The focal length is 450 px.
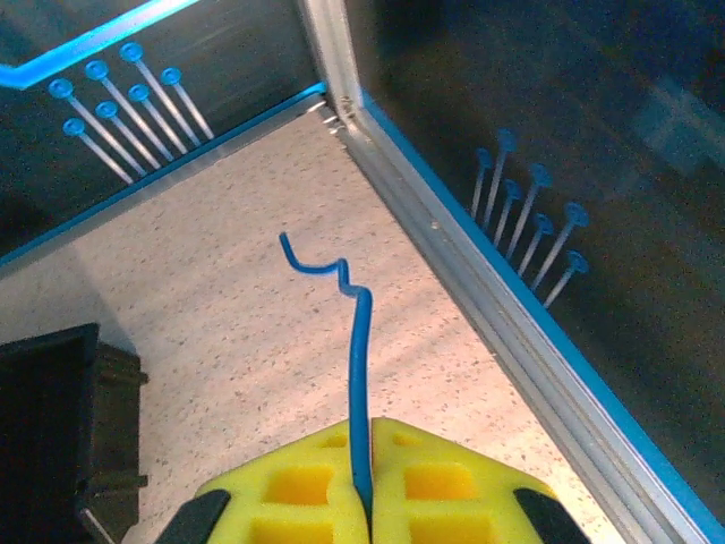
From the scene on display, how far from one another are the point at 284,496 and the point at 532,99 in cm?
26.5

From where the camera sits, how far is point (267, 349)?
0.414 metres

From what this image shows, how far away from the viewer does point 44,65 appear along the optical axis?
391 millimetres

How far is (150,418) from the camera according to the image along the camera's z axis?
0.404 m

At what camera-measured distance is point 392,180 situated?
480 millimetres

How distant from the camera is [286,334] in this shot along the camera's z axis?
41.7 cm

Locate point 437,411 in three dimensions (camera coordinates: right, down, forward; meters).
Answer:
(0.062, 0.113, 0.371)

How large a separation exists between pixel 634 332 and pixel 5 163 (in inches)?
22.82

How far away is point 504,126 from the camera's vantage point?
30.7cm

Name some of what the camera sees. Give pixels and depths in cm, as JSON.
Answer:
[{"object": "speckled beige tabletop", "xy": [261, 329], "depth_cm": 42.3}]

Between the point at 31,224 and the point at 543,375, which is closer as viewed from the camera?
the point at 543,375

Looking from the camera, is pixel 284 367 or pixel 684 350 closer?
pixel 684 350

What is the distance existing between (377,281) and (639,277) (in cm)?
22.3

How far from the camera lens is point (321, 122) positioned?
51.5 centimetres

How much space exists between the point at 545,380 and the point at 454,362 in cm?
7.8

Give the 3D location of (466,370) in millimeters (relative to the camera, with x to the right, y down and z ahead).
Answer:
(88, 80, 381)

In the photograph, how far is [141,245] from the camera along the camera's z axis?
0.481 metres

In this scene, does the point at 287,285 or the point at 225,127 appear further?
the point at 225,127
